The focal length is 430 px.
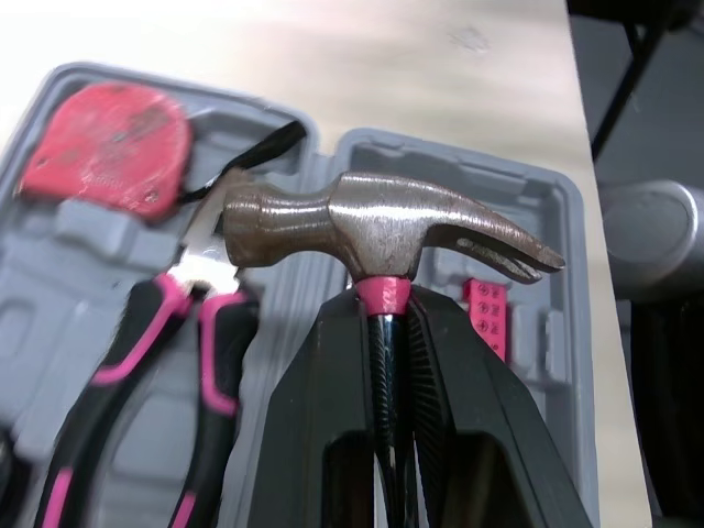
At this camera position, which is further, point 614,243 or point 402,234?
point 614,243

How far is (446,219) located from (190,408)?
12.0 centimetres

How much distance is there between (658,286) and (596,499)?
0.215m

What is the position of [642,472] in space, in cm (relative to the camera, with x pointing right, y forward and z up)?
(12.4, 18.1, -8.8)

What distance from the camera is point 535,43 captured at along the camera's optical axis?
25.9 cm

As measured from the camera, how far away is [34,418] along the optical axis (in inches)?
6.07

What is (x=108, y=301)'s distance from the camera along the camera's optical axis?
170 millimetres

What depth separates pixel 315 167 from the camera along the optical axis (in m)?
0.197

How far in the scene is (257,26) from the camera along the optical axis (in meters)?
0.238

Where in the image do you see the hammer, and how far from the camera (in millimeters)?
[375, 224], 95 millimeters

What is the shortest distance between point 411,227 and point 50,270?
15.4cm

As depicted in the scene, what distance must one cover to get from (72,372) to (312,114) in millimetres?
156

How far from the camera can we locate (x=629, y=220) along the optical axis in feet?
1.045

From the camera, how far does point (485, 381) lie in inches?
2.57

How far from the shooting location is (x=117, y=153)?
18.3cm

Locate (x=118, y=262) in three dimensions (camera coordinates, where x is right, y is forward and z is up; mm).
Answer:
(-94, 175, 1)

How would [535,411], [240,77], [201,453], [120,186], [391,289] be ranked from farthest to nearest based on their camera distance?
[240,77], [120,186], [201,453], [391,289], [535,411]

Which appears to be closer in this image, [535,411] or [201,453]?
[535,411]
